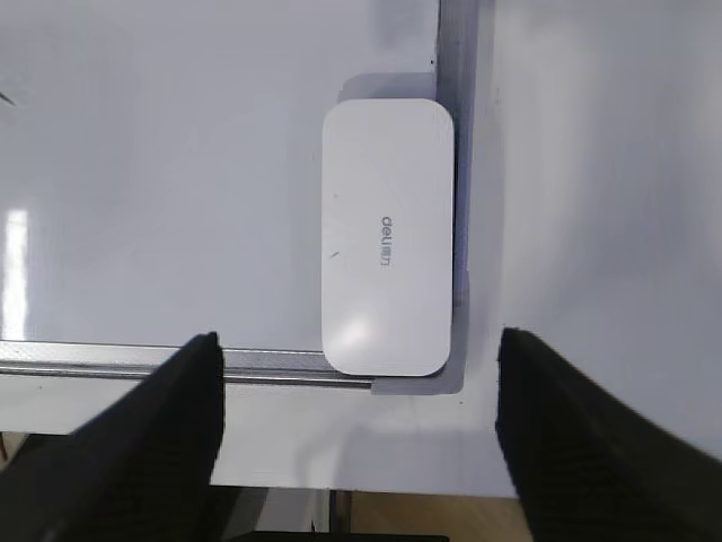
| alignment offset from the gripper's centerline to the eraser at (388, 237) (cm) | 1.6 to the right, then 2.7 down |
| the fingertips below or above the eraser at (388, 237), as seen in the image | below |
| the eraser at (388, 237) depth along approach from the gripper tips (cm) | 13.5 |
